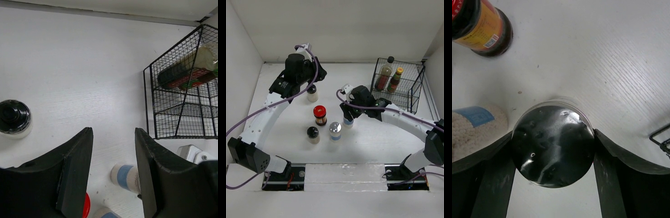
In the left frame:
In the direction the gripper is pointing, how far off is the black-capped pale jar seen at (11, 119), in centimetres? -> Approximately 8.2 centimetres
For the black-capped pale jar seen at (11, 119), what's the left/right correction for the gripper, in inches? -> Left: 6.4 inches
